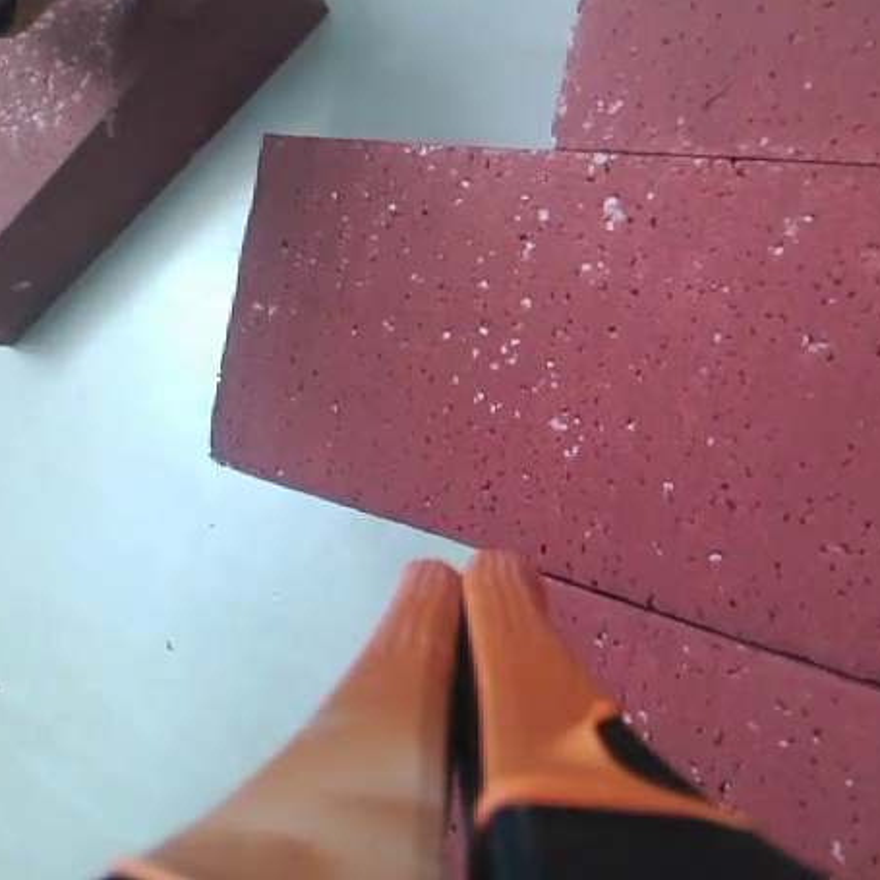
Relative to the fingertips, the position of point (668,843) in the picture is lower.
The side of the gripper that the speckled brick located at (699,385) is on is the right.
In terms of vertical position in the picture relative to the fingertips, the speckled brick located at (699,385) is further up.
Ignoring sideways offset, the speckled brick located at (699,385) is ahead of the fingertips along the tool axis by 5.0 inches.
